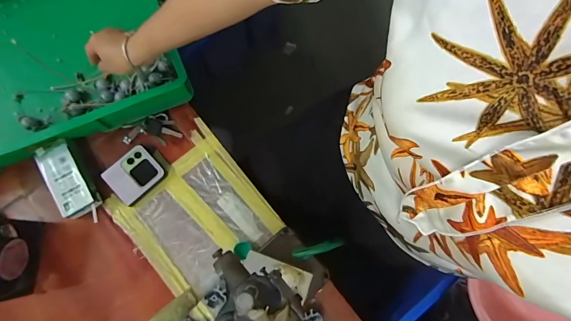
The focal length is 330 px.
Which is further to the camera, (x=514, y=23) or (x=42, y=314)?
(x=42, y=314)

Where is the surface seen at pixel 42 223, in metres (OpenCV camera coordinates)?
(-0.434, 0.113, 0.585)

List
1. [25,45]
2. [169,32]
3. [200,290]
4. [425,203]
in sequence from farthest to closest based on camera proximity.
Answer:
[25,45] → [169,32] → [200,290] → [425,203]

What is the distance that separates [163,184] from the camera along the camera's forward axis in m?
0.600

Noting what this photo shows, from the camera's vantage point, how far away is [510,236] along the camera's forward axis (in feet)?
0.717

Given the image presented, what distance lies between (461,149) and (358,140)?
24.5cm

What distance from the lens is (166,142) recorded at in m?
0.622

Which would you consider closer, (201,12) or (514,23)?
(514,23)

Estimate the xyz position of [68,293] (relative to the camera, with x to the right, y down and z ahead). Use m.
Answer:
(-0.376, 0.230, 0.567)

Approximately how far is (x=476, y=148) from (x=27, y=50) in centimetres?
81.4

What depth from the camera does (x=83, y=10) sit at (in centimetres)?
68.8

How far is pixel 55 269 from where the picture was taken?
0.573 meters

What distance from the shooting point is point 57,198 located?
0.566m

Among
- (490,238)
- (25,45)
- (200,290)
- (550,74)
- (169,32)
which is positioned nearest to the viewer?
(550,74)

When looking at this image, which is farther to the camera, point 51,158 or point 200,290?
point 51,158

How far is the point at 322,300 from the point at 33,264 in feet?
1.666

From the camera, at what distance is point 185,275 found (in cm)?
56.9

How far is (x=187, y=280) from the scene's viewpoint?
56.4cm

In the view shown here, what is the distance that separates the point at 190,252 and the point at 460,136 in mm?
490

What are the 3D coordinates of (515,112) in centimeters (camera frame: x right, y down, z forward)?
(12.9, -2.7, 18.4)

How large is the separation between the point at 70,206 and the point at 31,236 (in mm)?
93

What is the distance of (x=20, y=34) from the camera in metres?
0.660

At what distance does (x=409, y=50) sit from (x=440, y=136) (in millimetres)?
66
